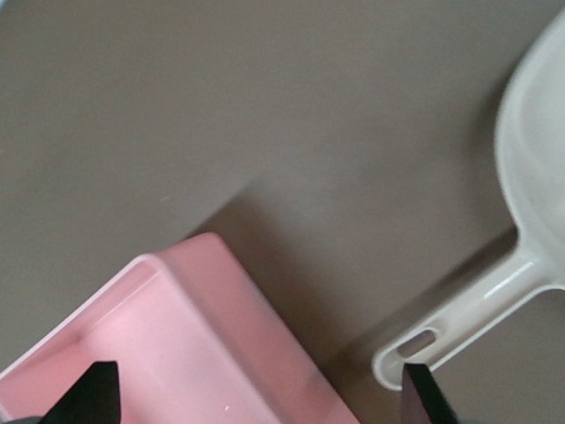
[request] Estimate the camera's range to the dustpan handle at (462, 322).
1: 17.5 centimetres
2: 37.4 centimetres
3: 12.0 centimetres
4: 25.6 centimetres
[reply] 2
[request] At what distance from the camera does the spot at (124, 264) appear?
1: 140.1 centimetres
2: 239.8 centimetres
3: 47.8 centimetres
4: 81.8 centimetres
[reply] 3
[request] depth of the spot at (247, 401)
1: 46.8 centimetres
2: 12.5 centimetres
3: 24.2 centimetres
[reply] 1
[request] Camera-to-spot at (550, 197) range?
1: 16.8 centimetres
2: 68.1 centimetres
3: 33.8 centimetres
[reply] 3
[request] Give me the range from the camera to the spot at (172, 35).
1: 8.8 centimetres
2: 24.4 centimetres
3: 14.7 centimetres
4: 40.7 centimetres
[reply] 4
